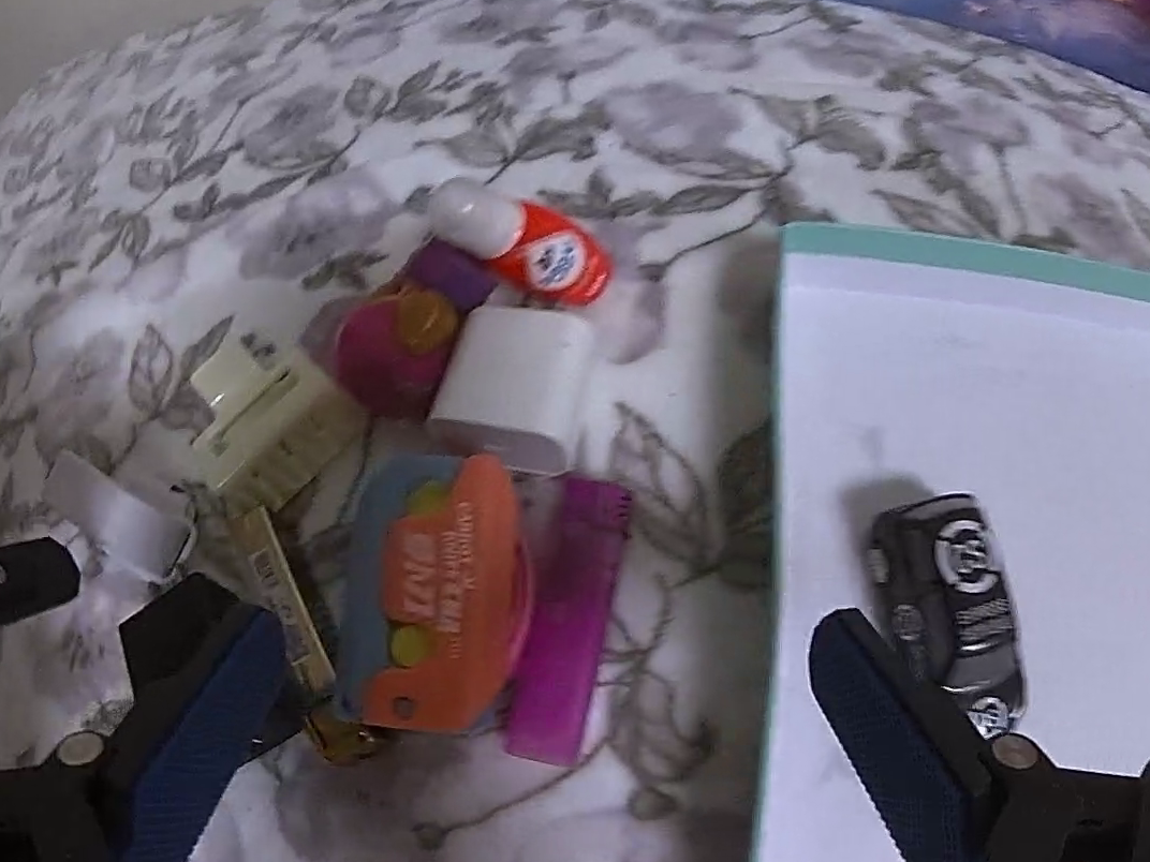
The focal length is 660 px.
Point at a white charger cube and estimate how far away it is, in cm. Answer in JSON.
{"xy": [519, 368], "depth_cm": 19.0}
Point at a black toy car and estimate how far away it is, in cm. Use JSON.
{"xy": [937, 571], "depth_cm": 13.8}
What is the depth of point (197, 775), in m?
0.073
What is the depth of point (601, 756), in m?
0.159
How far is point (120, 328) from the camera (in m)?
0.266
